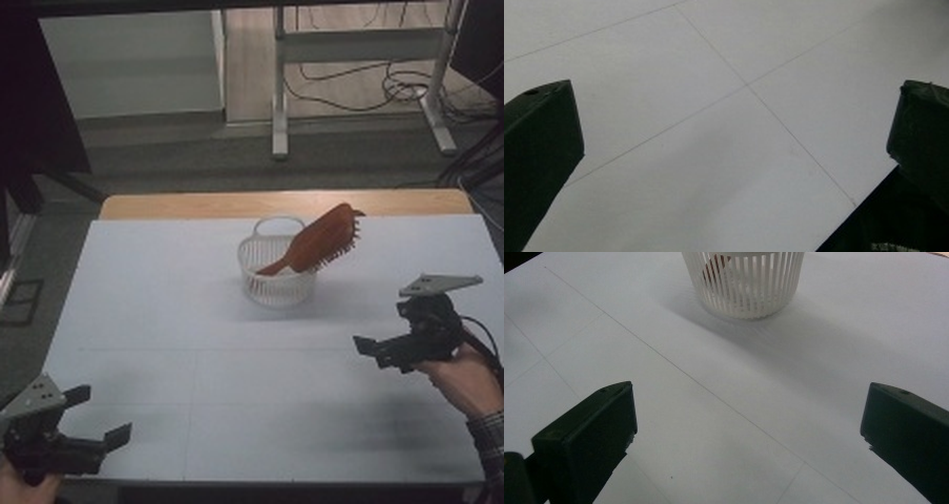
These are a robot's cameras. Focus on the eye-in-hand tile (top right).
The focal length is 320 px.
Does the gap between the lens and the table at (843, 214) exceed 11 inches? no
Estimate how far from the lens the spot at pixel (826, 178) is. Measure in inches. 8.2 inches
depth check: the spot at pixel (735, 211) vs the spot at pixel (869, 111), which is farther the spot at pixel (869, 111)
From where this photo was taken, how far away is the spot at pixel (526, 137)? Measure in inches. 2.6 inches
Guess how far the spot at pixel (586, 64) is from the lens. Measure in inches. 8.0 inches
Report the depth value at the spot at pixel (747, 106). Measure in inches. 8.6 inches
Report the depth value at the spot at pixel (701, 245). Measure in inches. 6.6 inches
